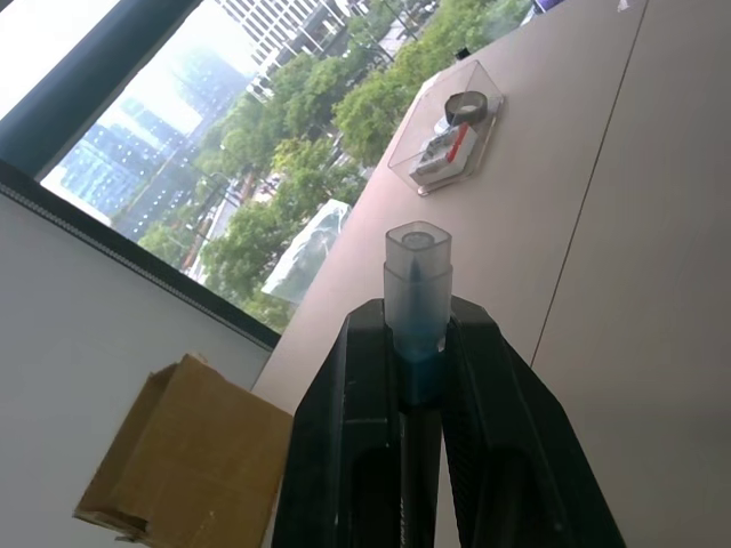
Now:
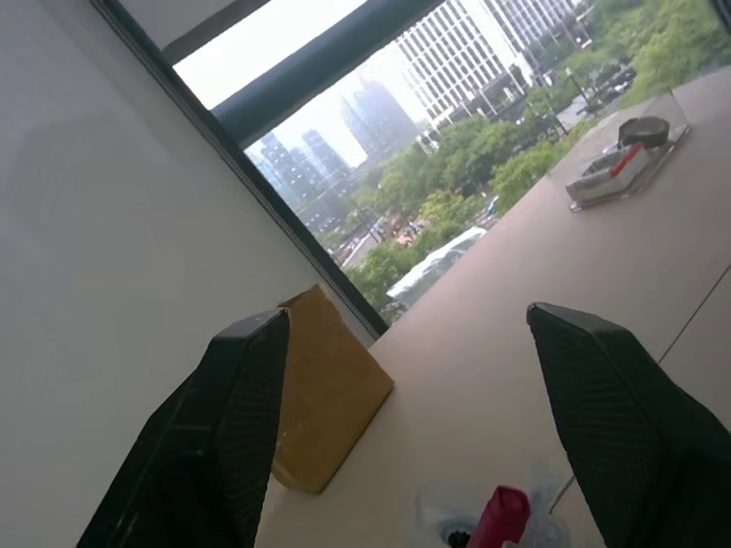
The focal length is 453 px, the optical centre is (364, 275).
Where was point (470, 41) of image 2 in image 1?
out of view
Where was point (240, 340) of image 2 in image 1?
on the gripper
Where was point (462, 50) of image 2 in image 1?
out of view
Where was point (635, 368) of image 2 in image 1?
on the gripper
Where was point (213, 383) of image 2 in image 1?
on the gripper
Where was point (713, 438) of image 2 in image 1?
on the gripper
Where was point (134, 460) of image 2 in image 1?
on the gripper
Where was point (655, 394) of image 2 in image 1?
on the gripper
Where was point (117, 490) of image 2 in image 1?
on the gripper
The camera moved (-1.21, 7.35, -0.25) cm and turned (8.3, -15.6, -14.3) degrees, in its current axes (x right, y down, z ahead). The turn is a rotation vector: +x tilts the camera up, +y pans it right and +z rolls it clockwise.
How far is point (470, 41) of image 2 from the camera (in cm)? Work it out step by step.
Match in image 1: out of view, so can't triangulate
Estimated depth ≈ 119.2 cm
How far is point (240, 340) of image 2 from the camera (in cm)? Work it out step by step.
Match in image 1: it moves with the camera, so can't triangulate
Estimated depth ≈ 7.6 cm
